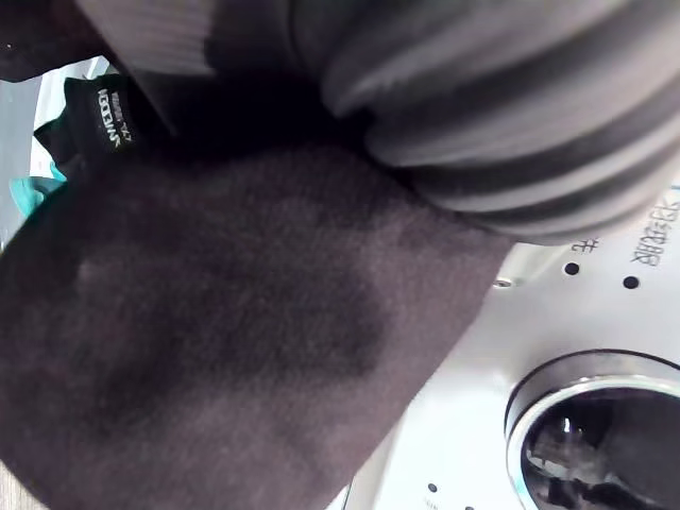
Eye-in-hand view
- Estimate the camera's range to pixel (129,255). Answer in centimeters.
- 7.5 cm
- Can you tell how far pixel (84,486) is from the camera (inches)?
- 2.6 in
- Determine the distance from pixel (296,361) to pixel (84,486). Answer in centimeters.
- 4.9 cm
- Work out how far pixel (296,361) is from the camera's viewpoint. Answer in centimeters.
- 7.4 cm
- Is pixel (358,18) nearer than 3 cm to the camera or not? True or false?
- false
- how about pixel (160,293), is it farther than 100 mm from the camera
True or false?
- false
